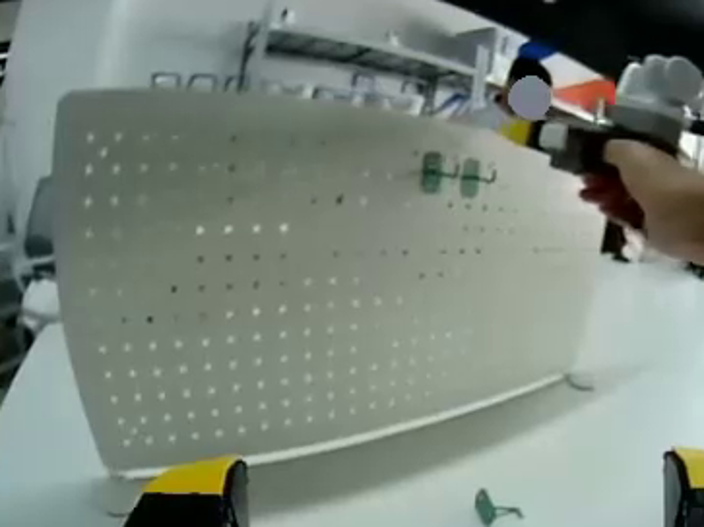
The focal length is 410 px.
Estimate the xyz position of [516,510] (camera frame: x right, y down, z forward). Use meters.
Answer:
(0.153, 0.254, 0.339)

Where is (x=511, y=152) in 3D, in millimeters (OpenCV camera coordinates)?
(186, -136, 455)

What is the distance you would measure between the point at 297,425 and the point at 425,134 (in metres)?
0.339

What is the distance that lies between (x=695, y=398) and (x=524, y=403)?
33.8 centimetres

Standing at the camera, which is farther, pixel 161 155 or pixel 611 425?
pixel 611 425

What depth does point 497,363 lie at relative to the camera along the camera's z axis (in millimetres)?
538

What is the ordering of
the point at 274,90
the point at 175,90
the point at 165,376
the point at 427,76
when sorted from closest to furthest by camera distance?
the point at 175,90
the point at 165,376
the point at 274,90
the point at 427,76

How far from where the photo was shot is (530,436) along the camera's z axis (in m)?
0.467

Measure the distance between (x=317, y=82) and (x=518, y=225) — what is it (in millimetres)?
2559

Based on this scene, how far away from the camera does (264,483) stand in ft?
1.268

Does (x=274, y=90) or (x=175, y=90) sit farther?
(x=274, y=90)

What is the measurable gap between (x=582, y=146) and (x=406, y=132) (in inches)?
6.87

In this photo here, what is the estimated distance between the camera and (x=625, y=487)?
0.342m

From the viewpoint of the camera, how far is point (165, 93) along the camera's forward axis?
11.80 inches

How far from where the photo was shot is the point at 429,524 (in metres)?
0.335

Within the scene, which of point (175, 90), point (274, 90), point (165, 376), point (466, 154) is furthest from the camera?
point (274, 90)

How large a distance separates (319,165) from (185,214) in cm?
12.8

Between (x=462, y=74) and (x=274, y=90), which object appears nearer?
(x=274, y=90)

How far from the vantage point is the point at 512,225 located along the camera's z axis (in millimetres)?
484

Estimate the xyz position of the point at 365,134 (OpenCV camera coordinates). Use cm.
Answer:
(1.0, -12.2, 37.9)

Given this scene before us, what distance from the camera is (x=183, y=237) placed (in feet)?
1.109

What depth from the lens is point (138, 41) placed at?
7.081 ft

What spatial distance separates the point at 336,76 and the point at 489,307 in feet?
8.684
